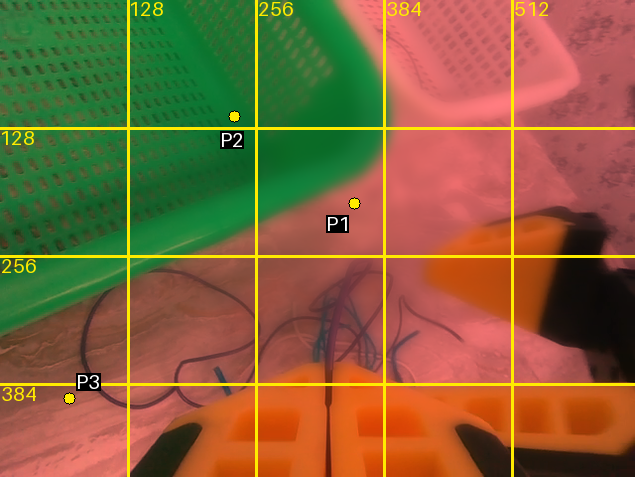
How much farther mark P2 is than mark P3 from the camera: 99 mm.
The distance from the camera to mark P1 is 303 mm.
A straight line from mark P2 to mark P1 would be 108 mm long.
